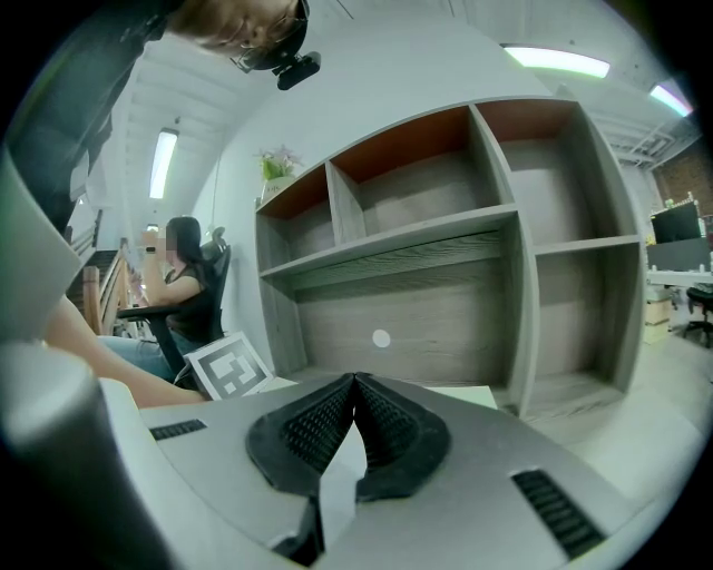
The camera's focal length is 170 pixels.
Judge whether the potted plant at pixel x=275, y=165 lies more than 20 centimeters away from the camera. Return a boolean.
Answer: True
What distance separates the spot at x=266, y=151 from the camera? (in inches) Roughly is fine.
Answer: 16 inches
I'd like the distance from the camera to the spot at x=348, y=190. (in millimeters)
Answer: 380 millimeters
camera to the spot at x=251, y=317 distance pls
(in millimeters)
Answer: 797 millimeters
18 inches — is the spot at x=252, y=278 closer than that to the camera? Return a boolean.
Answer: False
